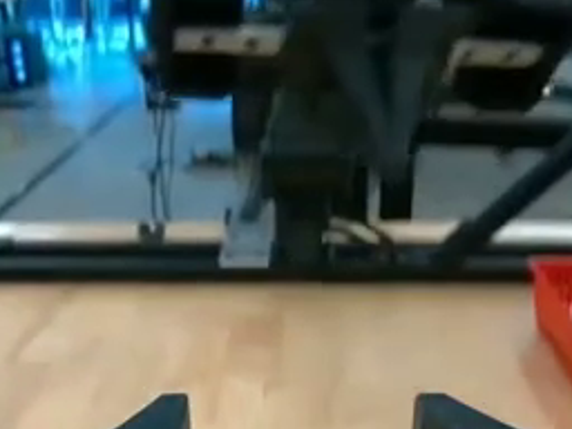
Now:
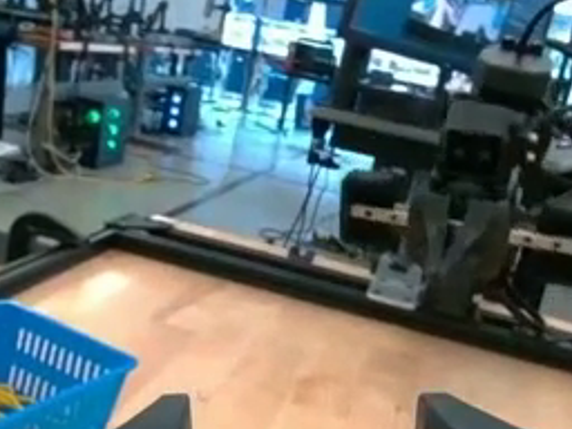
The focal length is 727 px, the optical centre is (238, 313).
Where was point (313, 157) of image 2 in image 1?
[152, 101]
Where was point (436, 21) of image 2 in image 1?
out of view
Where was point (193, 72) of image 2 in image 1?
[28, 10]
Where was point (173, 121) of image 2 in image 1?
[20, 73]
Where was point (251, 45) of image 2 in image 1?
out of view
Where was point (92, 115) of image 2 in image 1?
out of view
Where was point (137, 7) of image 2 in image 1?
out of view
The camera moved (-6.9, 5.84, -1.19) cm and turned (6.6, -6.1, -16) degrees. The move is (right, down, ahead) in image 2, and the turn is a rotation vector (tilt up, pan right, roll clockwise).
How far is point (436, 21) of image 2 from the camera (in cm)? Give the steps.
Same point in image 1: out of view, so can't triangulate
Depth: about 129.3 cm
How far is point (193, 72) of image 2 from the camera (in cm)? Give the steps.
Same point in image 1: (28, 10)
Lens distortion: small
With the camera's turn undone = (28, 10) rotated by (-6.6, 6.1, 16) degrees = (190, 75)
Disparity in x = 190 - 193 = -3 px, too small to triangulate
Depth: about 527.6 cm
